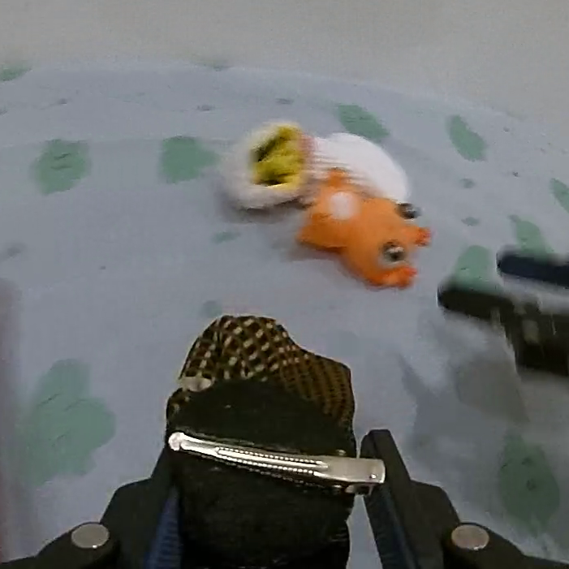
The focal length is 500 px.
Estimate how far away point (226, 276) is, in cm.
30.3
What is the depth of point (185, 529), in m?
0.097
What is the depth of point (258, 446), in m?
0.104
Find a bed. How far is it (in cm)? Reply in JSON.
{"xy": [93, 202], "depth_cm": 32.3}
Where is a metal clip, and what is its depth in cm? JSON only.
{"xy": [280, 459], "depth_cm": 10.1}
